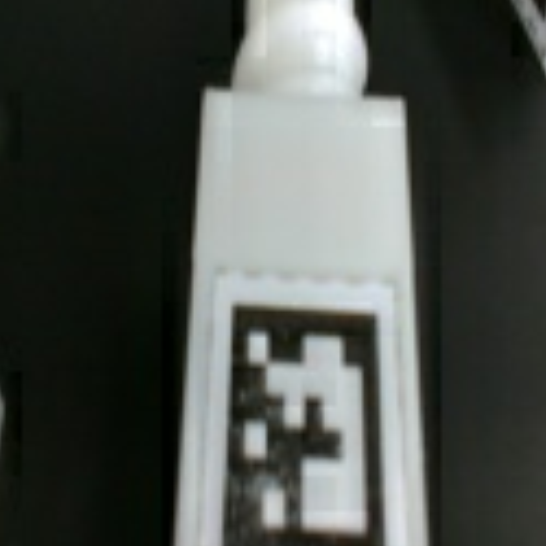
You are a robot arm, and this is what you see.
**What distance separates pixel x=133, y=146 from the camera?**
14.0 cm

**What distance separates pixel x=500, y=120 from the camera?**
14.3 cm

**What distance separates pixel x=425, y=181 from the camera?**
13.8 cm

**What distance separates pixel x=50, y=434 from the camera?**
12.0 cm

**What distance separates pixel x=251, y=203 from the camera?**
9.9 cm

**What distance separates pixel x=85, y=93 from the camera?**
14.4 cm

